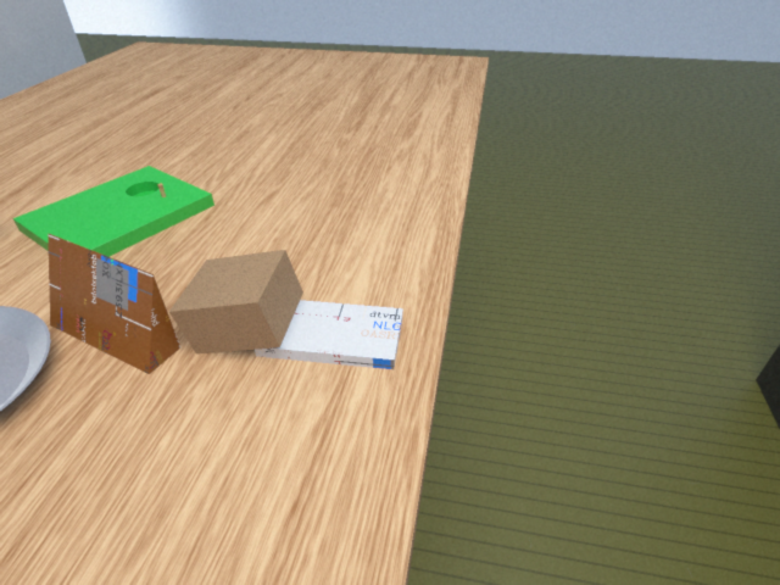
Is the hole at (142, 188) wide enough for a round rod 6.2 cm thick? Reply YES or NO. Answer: NO.
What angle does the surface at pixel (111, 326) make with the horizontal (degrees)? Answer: Around 67 deg.
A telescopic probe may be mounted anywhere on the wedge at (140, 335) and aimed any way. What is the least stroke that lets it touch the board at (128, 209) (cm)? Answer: Around 5.5 cm.
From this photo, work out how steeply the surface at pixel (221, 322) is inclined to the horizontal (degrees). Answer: Around 90 deg.
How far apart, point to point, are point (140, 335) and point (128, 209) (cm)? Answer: Around 23.1 cm.
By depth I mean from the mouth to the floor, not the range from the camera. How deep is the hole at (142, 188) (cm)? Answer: Around 1.2 cm.
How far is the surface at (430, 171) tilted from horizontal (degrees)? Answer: Around 0 deg.
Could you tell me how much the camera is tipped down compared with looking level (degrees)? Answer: Around 39 deg.
